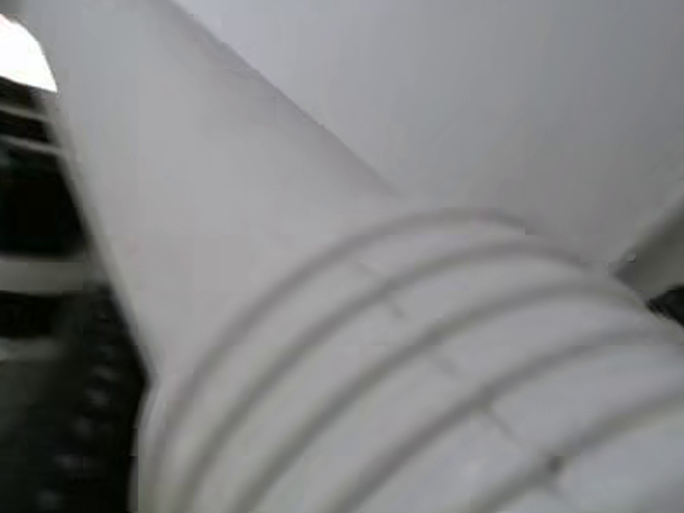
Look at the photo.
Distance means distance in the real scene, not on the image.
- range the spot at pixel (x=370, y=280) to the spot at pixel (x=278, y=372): 14 mm
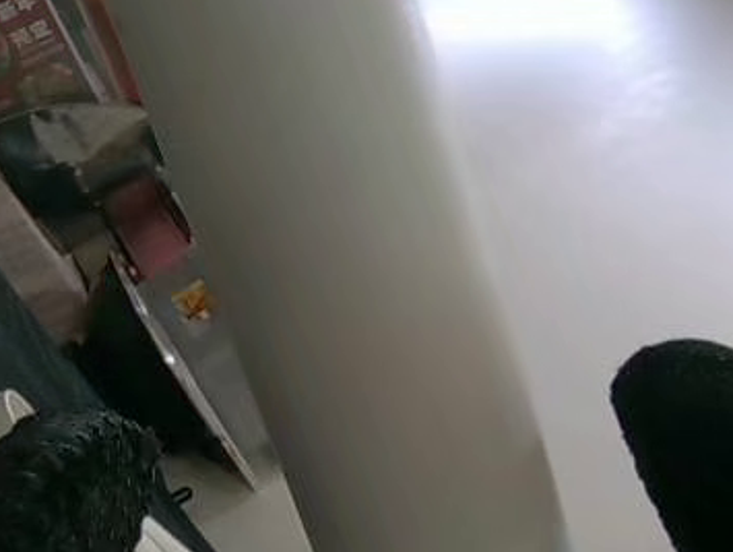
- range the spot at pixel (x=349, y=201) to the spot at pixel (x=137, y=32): 31 mm
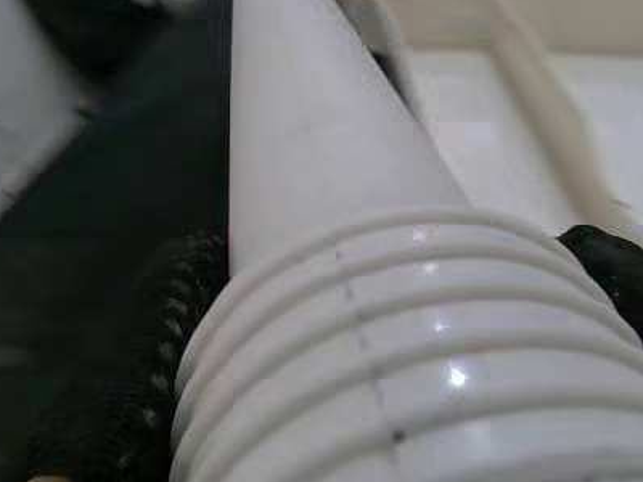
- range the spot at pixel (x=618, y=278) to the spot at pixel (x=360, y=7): 271 mm
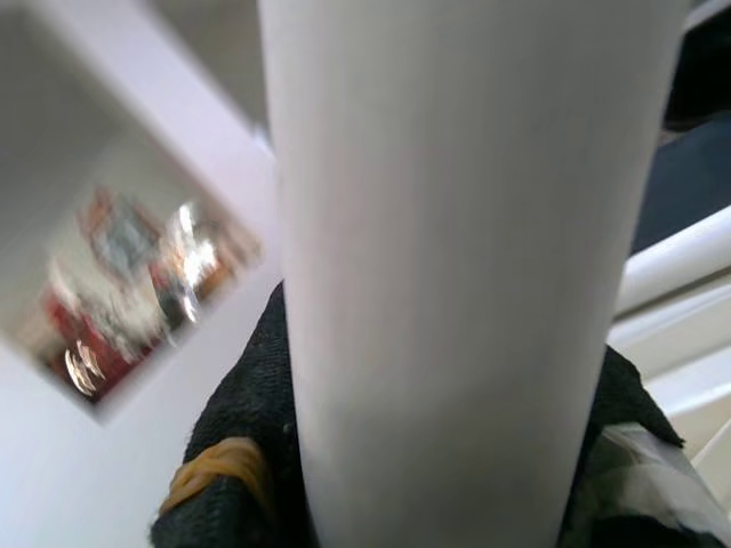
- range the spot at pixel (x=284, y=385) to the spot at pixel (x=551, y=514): 40 mm
